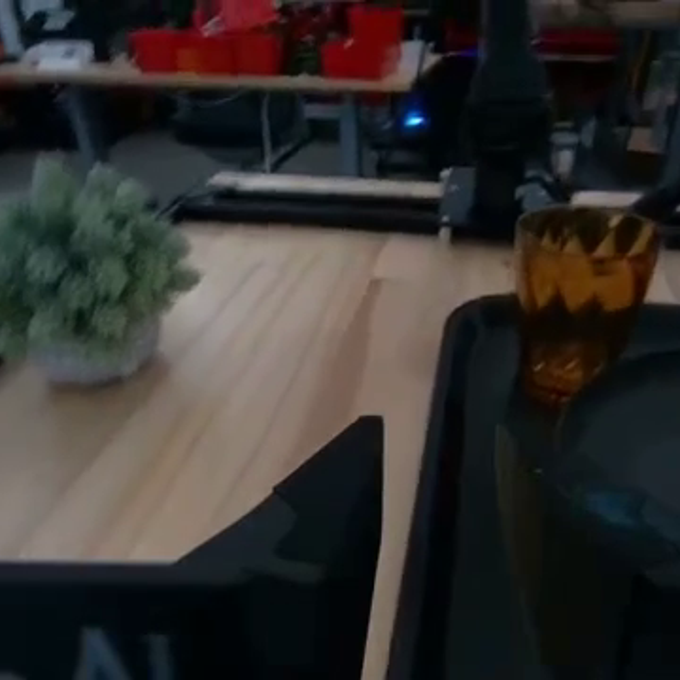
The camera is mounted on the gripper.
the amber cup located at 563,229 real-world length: 12 centimetres
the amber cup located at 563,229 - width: 7 centimetres
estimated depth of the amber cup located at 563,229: 40 centimetres
